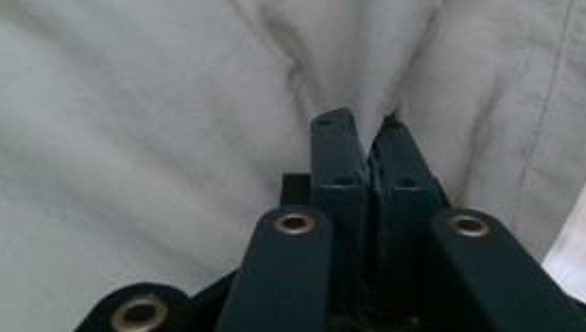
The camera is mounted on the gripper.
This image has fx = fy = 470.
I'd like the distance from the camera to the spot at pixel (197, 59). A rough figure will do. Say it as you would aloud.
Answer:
eleven centimetres
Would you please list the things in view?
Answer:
A dark gripper and pale fabric.
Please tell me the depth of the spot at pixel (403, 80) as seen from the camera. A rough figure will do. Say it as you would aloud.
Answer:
eleven centimetres
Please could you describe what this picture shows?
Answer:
A dark robotic gripper with brass-coloured rings at its joints is seen against creased, pale beige-grey fabric with a line of stitching on the right.
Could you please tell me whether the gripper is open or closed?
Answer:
The gripper looks closed or nearly closed, with its fingers close together.
